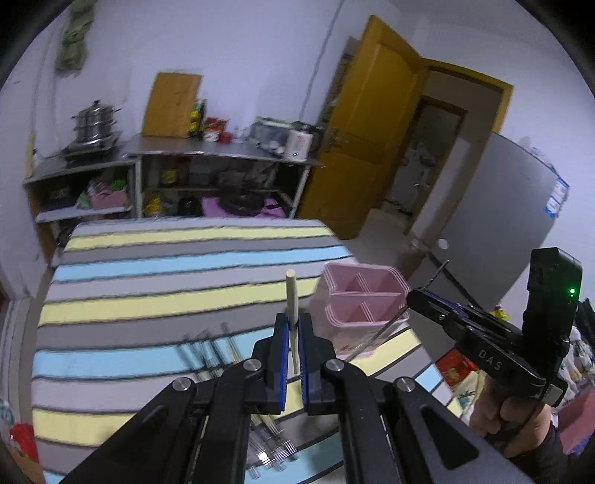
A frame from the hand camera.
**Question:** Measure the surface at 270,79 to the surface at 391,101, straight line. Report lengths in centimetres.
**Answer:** 91.9 cm.

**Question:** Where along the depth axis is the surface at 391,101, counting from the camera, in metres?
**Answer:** 1.329 m.

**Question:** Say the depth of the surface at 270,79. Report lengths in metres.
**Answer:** 1.212 m.

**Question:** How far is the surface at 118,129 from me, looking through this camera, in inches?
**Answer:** 37.3 in.

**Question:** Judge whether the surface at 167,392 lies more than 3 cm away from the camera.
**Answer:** Yes.

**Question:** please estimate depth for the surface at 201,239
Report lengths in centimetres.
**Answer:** 51.2 cm.

